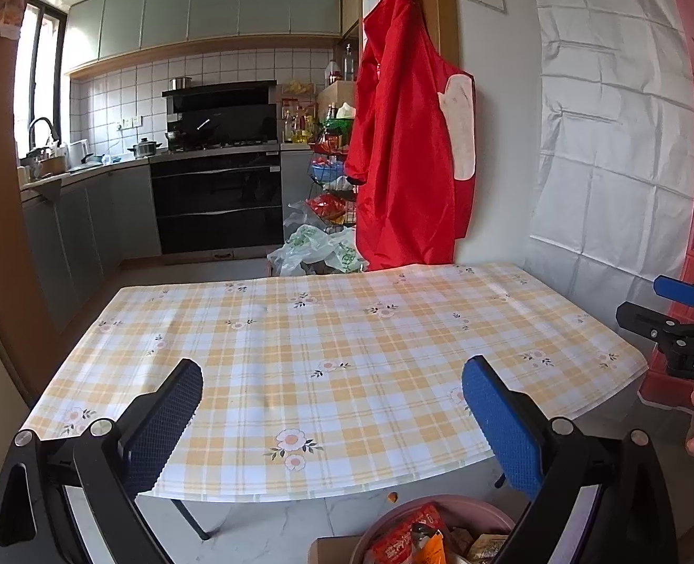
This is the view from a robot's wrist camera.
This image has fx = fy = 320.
Is the distance from the camera to the small orange crumb seen at [391, 497] smaller than the distance from the camera to the pink bin seen at [484, 509]? No.
How far does the point at [507, 193] lie from the point of view of this shot? 88.5cm.
What's the depth to the point at [248, 171]? 198.3cm.
Can you tell how much farther the camera is from the point at [213, 38] than from the point at [236, 387]? 119.7cm.
i need the depth for the point at [294, 358] 55.2cm.
How far back from the lens is the point at [255, 323]? 64.3cm.
